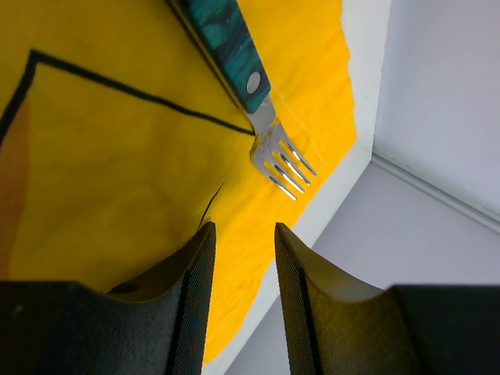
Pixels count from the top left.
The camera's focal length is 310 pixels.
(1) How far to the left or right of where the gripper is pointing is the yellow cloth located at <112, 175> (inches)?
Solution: left 1.2 inches
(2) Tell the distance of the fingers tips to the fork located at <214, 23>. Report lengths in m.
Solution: 0.099 meters
